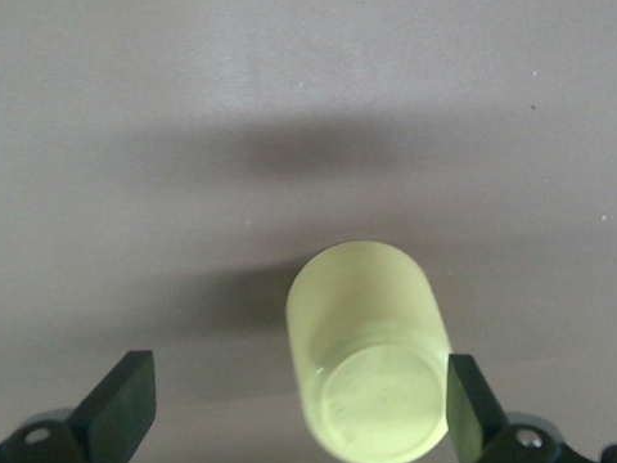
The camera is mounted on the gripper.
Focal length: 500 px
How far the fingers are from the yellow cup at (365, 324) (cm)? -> Roughly 2.7 centimeters.
